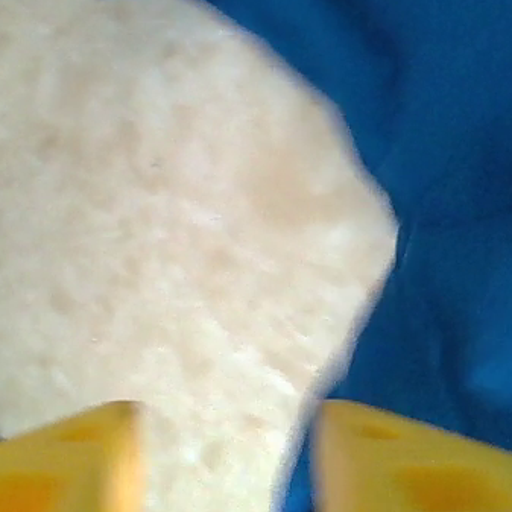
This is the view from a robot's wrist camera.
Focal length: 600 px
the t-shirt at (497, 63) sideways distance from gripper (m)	right 0.10
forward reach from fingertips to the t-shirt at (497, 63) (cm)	14
